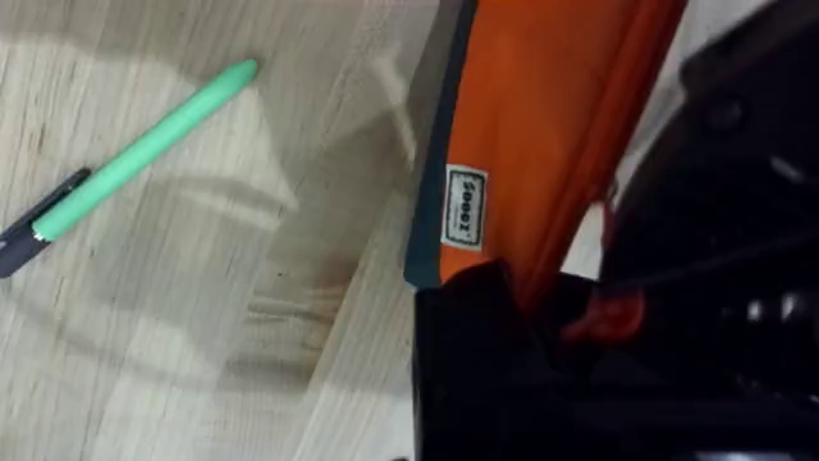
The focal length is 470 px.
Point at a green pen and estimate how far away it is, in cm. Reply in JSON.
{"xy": [141, 151], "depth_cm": 19.6}
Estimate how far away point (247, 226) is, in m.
0.224
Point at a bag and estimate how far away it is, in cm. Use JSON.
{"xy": [550, 128], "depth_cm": 16.7}
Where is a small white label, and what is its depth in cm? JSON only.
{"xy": [466, 204], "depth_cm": 19.5}
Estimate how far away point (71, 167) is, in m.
0.195
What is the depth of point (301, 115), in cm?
21.8
